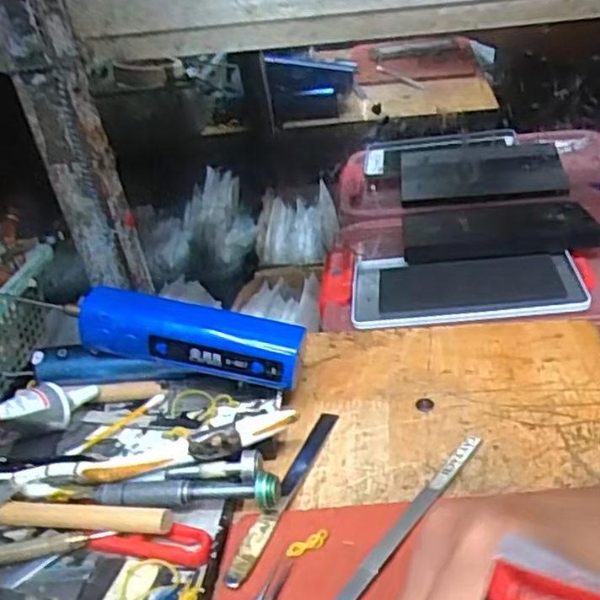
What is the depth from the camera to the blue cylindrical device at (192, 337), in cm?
40.0
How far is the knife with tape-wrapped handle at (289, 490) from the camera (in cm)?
35.0
